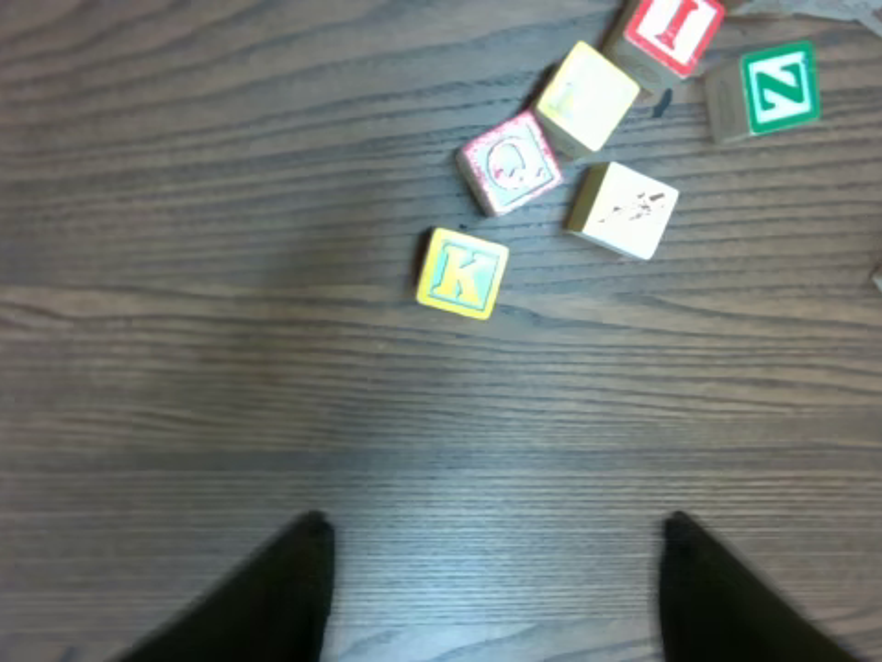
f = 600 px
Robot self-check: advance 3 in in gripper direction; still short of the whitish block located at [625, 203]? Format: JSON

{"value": true}

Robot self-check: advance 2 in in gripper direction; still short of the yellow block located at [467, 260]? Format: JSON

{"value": true}

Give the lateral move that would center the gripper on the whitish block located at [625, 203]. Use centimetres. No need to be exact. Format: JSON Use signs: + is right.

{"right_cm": 5}

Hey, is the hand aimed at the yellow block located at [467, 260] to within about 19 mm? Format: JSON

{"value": true}

